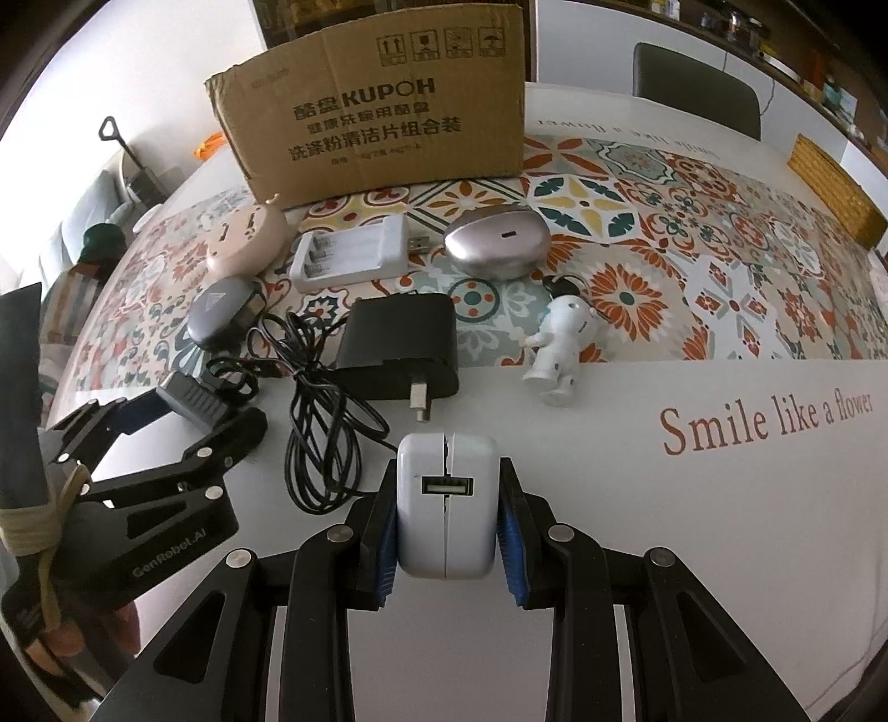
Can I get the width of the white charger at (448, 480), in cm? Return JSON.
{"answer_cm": 2.7}

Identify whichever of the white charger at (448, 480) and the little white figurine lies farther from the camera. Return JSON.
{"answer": "little white figurine"}

